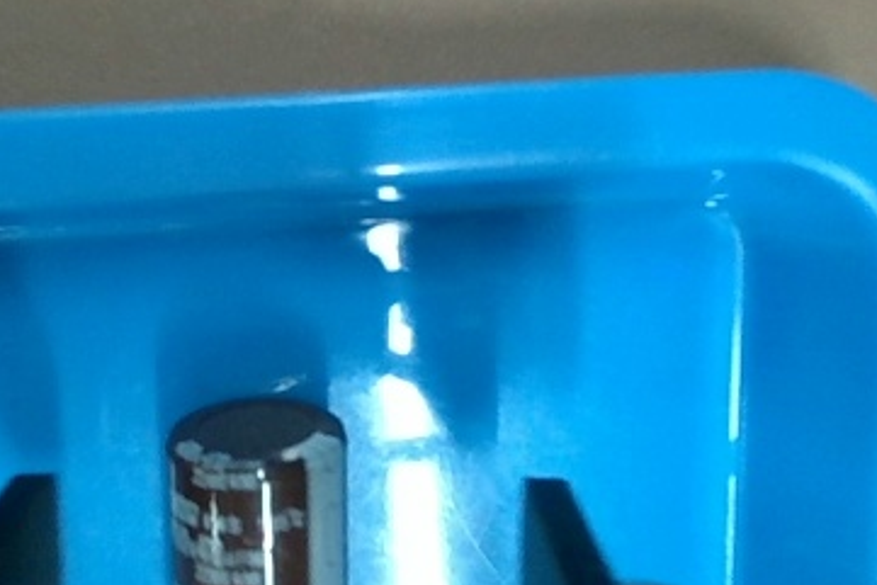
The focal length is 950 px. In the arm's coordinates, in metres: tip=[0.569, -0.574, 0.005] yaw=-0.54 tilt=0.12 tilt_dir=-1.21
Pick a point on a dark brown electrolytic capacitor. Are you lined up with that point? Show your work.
Dark brown electrolytic capacitor: at (256, 561)
Going straight down, the gripper lands at: (288, 545)
Error right in the image: about -0.006 m
Error up in the image: about 0.009 m
Image right, in the arm's axes = (cos(yaw), sin(yaw)) = (cos(-0.54), sin(-0.54)) = (0.858, -0.514)
Image up, in the arm's axes = (-sin(yaw), cos(yaw)) = (0.514, 0.858)
Move = error right * image right + error up * image up = -0.006 * (0.858, -0.514) + 0.009 * (0.514, 0.858) = (-0.001, 0.011) m
New position = tip + move = (0.569, -0.574) + (-0.001, 0.011) = (0.568, -0.563) m
Length of the move = sqrt((-0.001)^2 + 0.011^2) = 0.011 m
Lined up (within 0.02 m)? 0.011 < 0.02, so yes
